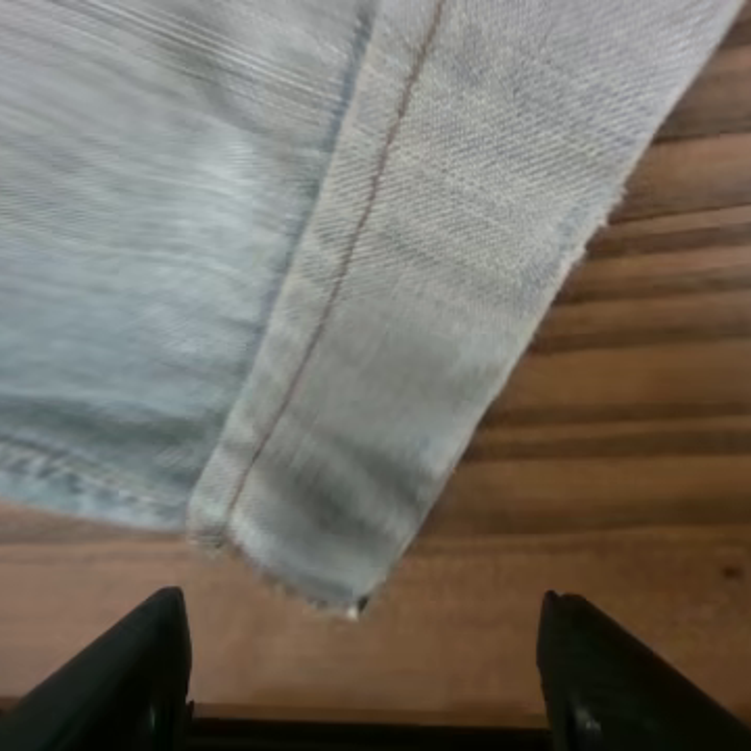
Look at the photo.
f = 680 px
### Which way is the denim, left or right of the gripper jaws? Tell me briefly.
left

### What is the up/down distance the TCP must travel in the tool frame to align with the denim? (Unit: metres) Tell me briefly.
Should be 0.049 metres up.

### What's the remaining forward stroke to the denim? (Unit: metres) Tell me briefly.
0.020 metres.

